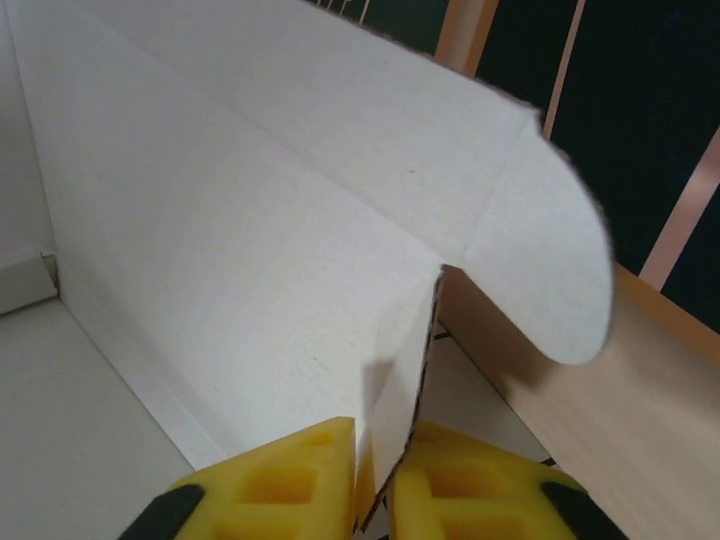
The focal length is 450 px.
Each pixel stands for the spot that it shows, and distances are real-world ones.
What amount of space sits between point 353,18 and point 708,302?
0.334 m

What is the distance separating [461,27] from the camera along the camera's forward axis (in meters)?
0.261

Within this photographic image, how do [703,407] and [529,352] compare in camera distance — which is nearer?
[703,407]

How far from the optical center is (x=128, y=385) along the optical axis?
22.4 cm

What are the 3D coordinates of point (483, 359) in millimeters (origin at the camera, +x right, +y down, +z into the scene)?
(78, 54, 280)

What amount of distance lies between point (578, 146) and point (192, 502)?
0.695 feet

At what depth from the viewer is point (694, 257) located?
16.9cm

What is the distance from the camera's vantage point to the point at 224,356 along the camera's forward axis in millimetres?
143

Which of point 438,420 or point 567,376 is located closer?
point 567,376

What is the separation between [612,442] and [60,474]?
0.815 ft

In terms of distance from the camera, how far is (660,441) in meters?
0.188

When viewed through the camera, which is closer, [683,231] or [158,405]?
[683,231]

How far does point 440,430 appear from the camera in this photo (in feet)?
0.266

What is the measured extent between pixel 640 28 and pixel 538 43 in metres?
0.051

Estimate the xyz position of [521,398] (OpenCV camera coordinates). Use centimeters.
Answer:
(9.3, 7.2, 25.5)

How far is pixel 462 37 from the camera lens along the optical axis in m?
0.262

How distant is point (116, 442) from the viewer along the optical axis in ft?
0.664
